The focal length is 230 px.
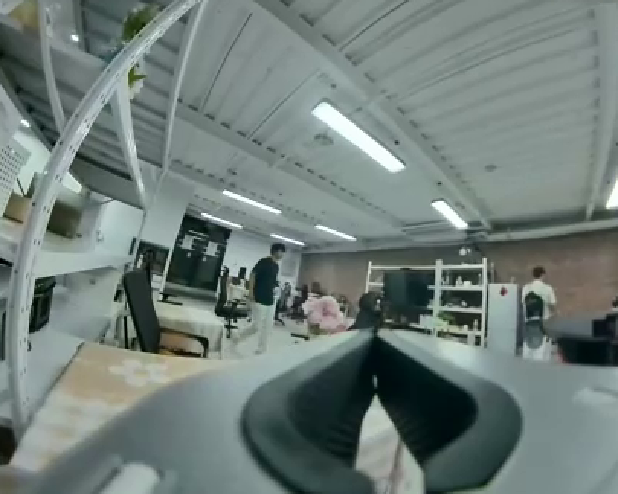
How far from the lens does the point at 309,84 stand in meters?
1.934

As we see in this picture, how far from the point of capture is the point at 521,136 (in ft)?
5.390

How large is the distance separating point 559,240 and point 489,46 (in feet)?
13.768

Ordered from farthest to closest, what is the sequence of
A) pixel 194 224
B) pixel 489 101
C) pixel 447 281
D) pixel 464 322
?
pixel 194 224, pixel 447 281, pixel 464 322, pixel 489 101

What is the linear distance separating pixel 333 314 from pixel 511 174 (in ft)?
10.980

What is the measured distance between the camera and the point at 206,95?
237.8cm

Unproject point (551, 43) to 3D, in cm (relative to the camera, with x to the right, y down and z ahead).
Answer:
(165.7, -147.6, 65.8)

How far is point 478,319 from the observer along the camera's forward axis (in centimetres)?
355.0

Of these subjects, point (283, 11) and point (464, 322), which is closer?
point (283, 11)

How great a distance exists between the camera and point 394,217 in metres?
4.848

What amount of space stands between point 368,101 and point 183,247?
5264 millimetres

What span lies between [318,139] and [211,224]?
14.010 ft

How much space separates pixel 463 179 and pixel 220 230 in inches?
210.55

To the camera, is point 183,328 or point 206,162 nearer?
point 183,328

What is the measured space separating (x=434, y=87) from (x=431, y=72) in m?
0.176

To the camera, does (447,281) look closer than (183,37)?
No

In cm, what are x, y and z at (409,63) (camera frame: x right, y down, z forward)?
(75.0, -151.2, 140.2)

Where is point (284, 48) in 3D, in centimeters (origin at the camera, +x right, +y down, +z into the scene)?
(-30.5, -168.0, 159.4)

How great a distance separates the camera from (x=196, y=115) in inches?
106.25

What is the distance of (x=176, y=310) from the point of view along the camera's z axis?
2.076m

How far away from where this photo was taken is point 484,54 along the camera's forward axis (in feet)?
3.438

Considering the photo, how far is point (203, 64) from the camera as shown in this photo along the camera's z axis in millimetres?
1931

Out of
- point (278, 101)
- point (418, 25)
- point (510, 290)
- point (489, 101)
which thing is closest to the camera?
point (418, 25)
